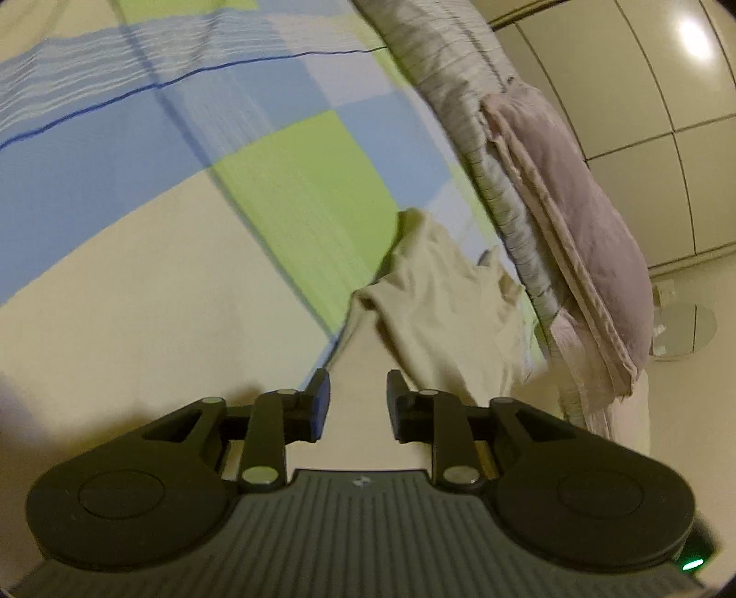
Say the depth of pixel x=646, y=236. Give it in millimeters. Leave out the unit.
1558
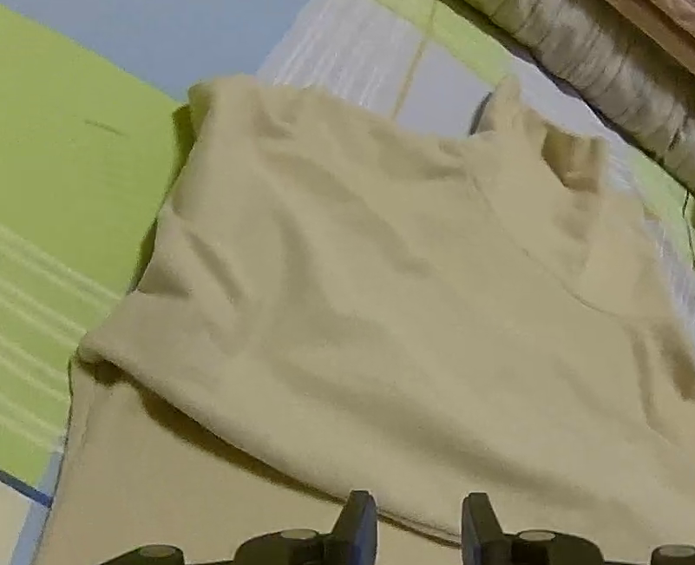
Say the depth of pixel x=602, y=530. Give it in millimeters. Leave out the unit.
271
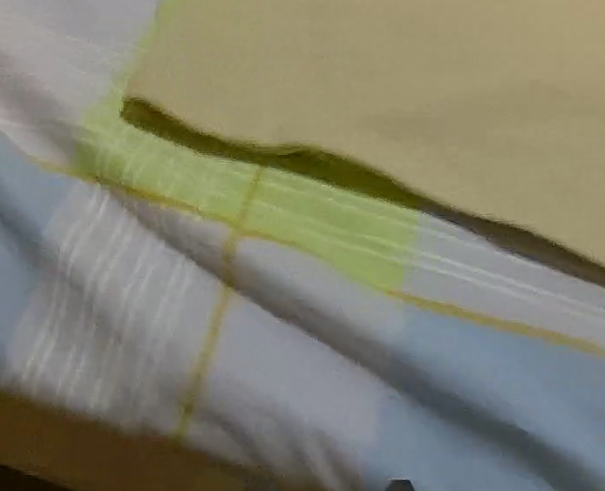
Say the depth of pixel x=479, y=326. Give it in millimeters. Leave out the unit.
276
